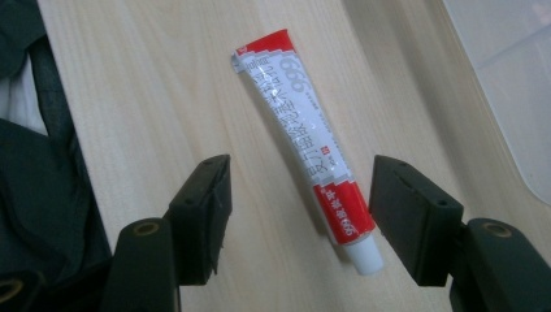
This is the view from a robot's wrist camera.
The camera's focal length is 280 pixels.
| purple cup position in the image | no purple cup in this image |
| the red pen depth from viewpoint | no red pen in view |
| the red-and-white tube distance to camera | 13.3cm |
